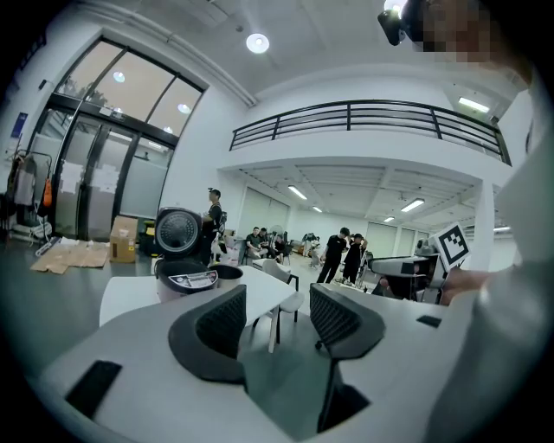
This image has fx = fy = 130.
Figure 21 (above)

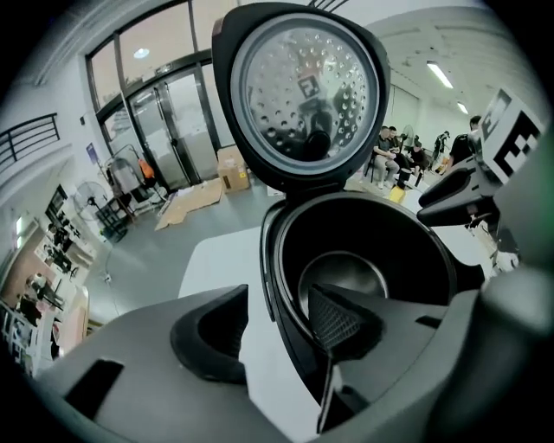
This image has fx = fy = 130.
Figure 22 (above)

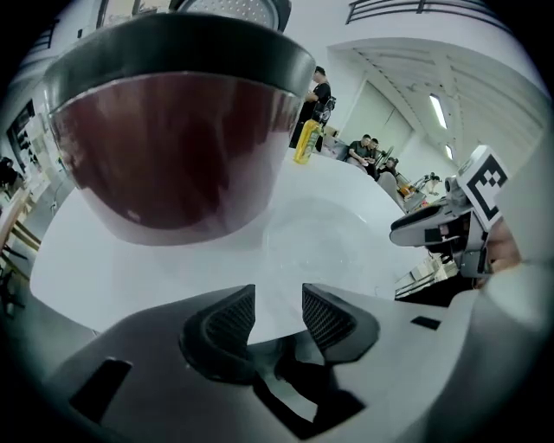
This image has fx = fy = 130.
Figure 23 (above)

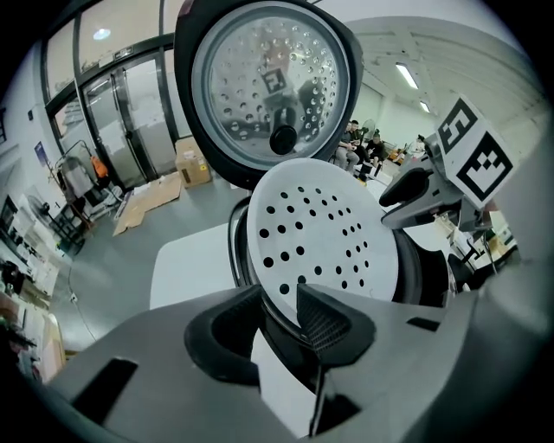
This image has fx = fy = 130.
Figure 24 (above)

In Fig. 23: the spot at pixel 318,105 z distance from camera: 0.30 m
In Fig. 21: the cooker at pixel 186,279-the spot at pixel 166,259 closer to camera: The cooker at pixel 186,279
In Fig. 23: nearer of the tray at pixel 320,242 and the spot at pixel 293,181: The tray at pixel 320,242
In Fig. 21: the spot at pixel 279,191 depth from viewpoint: 5.22 m
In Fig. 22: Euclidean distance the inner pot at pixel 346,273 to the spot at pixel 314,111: 0.30 m
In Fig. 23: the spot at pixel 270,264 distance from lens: 0.17 m
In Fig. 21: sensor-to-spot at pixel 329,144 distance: 1.71 m
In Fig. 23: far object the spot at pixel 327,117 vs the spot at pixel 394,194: The spot at pixel 327,117
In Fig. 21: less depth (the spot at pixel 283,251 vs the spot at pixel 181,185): The spot at pixel 181,185
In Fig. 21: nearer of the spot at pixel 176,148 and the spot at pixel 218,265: The spot at pixel 218,265
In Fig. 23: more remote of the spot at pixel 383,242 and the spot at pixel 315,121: The spot at pixel 315,121
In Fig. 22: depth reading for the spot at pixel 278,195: 2.04 m
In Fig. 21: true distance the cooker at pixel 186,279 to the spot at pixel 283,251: 3.86 m
